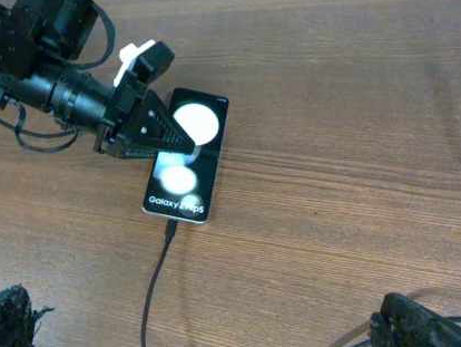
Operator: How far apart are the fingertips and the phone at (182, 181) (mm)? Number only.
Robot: 309
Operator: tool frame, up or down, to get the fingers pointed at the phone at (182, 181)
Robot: down
